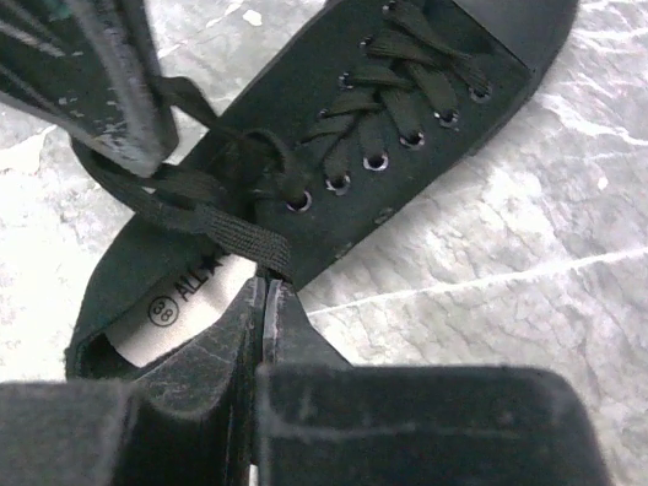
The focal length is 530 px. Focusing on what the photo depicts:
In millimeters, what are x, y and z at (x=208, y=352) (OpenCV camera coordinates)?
(-20, 19, 93)

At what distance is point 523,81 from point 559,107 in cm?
5.0

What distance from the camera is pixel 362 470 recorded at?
31 mm

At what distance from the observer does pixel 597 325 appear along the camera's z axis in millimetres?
249

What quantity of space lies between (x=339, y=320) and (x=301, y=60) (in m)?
0.114

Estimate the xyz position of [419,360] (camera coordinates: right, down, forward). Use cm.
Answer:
(4.3, 5.3, 24.6)

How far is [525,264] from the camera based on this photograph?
0.248 metres

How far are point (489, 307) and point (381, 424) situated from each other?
0.227m

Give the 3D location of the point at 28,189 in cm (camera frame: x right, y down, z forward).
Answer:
(-13.8, -2.5, 23.8)

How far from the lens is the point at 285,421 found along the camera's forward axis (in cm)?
3.3

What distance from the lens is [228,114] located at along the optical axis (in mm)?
213

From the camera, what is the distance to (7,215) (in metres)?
0.238

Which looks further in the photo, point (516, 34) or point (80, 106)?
point (516, 34)

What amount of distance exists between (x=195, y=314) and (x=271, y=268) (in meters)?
0.084

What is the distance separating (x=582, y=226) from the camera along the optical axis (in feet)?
0.817

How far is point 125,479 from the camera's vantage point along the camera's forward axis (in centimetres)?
3.5

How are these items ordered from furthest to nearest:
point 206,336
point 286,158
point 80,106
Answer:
point 286,158
point 80,106
point 206,336

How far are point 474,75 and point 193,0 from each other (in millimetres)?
135

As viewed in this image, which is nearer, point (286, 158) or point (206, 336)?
point (206, 336)

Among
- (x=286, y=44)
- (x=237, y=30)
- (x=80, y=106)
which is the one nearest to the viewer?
(x=80, y=106)

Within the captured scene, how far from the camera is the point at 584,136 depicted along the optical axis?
0.249 m

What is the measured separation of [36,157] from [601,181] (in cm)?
26.1

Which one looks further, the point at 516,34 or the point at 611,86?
the point at 611,86
